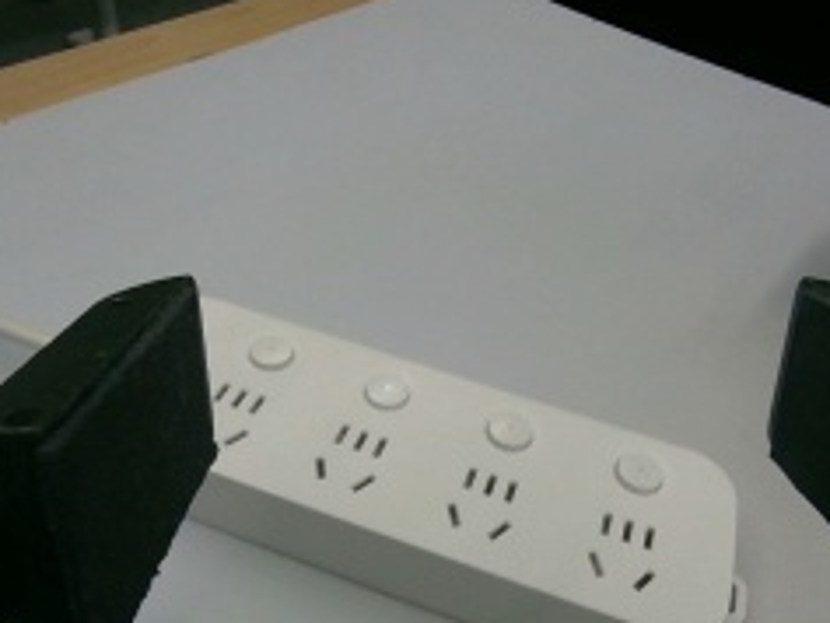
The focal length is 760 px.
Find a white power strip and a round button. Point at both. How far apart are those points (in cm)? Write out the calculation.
White power strip: at (502, 509), depth: about 22.3 cm
Round button: at (635, 470), depth: about 23.5 cm
Difference in the image plane: about 4.3 cm
Depth difference = 23.5 - 22.3 = 1.2 cm
Distance = sqrt(difference in the image plane^2 + depth difference^2) = sqrt(4.3^2 + 1.2^2) = 4.5 cm
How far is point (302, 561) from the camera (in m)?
0.24
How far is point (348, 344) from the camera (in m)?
0.27
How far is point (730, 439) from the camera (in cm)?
29.2
